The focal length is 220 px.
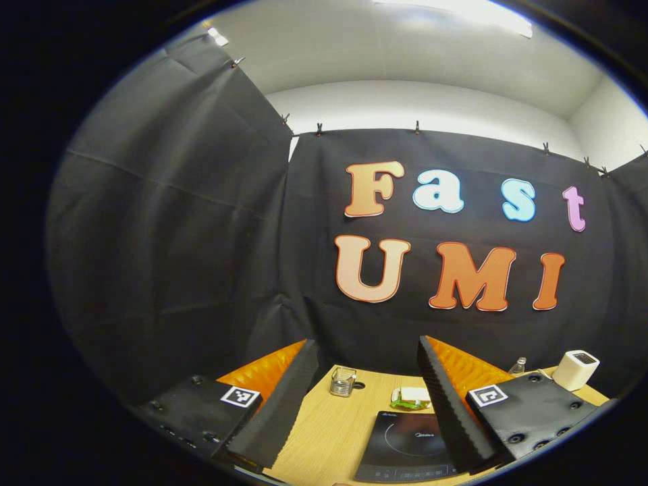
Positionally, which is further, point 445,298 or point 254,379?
point 445,298

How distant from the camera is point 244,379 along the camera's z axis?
0.282 feet

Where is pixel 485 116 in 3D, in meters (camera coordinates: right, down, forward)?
(0.939, -0.924, 0.834)

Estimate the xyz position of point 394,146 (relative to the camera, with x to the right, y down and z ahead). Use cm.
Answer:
(33.1, -55.8, 94.3)

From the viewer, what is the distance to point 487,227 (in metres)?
0.723

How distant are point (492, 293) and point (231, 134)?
1.268m

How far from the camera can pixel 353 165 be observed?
0.999 metres

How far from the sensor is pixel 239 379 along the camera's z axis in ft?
0.279

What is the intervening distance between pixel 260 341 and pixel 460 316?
85.7cm

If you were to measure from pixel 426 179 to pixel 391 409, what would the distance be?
105.1 cm

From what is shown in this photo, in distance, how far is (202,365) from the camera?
1.757 ft

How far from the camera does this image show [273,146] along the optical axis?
0.922 meters

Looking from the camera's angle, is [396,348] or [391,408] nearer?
[391,408]

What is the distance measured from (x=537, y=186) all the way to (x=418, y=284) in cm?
84.3

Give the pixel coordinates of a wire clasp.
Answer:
[342, 382]

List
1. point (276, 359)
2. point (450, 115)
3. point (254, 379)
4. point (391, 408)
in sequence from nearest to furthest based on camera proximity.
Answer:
point (254, 379), point (276, 359), point (391, 408), point (450, 115)

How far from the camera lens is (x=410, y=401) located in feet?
1.538

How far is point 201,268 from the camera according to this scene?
0.614 metres
